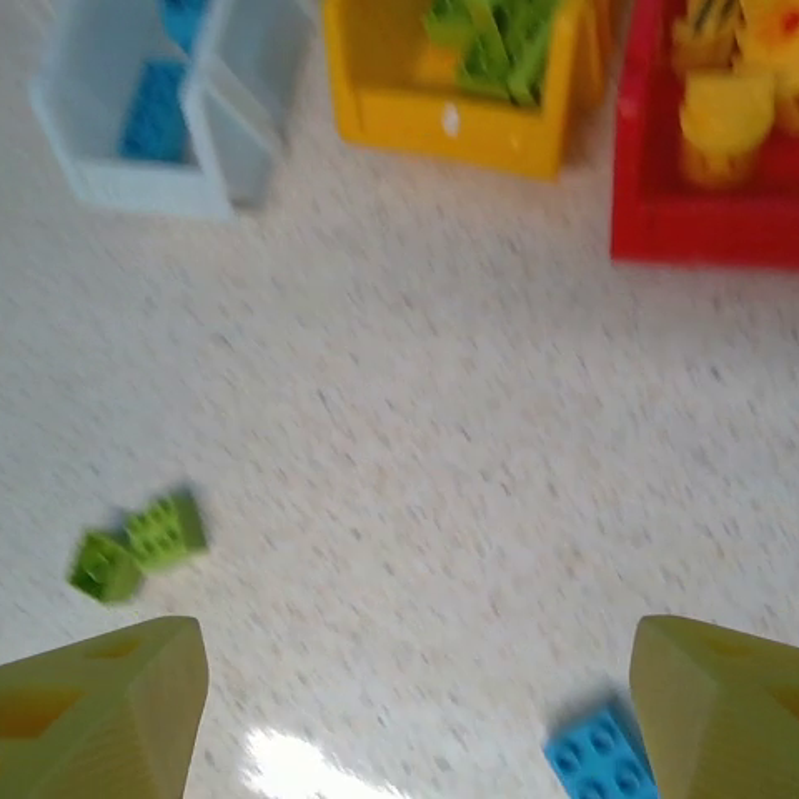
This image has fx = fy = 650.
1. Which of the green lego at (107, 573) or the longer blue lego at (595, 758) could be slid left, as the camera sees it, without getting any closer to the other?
the green lego
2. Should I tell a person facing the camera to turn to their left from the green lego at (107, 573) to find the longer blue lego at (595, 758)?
yes
